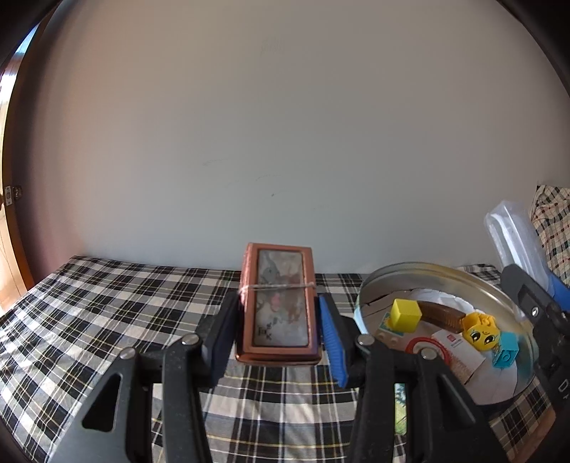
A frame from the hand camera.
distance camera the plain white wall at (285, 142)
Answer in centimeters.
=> Approximately 31.4 cm.
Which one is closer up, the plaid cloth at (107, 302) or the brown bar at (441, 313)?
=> The brown bar is nearer.
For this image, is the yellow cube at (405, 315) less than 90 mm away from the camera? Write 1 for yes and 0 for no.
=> 0
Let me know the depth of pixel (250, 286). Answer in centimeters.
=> 11.1 cm.
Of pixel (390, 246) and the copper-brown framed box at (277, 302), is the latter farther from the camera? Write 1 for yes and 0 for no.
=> 0
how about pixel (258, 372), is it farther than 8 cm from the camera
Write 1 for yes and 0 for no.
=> 1
